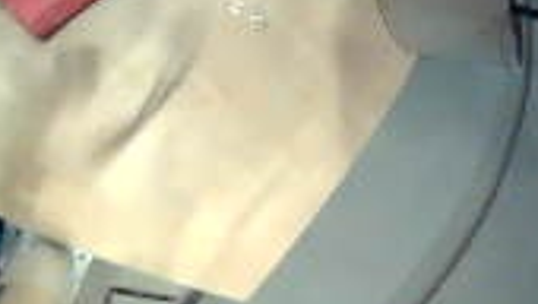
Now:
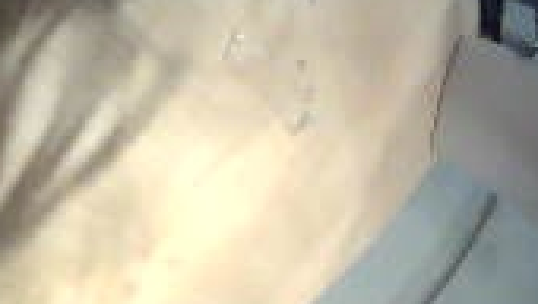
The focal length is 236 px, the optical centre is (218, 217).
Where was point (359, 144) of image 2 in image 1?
[309, 34]
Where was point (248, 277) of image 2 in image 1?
[269, 111]
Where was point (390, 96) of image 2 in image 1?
[319, 9]
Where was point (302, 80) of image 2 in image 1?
[258, 10]
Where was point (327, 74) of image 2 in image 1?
[269, 5]
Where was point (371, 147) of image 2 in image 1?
[321, 37]
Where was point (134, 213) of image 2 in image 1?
[206, 59]
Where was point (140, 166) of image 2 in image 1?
[206, 42]
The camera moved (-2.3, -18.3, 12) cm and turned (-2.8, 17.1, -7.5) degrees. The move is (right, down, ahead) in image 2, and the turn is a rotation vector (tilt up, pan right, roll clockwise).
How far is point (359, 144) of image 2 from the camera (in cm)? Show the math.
Same point in image 1: (309, 34)
Lens distortion: too large to triangulate
Depth ≈ 13.9 cm
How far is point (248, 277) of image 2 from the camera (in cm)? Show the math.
Same point in image 1: (269, 111)
Lens distortion: too large to triangulate
Depth ≈ 16.0 cm
